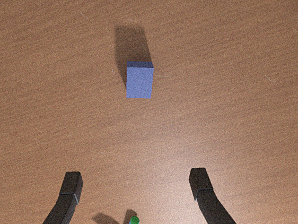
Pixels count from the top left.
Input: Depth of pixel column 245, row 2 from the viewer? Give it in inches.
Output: Approx. 8 inches
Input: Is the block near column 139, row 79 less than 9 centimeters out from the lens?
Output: No
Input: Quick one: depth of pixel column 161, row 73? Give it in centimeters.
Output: Approx. 23 centimeters
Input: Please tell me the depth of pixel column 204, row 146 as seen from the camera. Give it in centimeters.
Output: Approx. 31 centimeters
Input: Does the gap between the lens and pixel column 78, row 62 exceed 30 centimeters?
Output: No
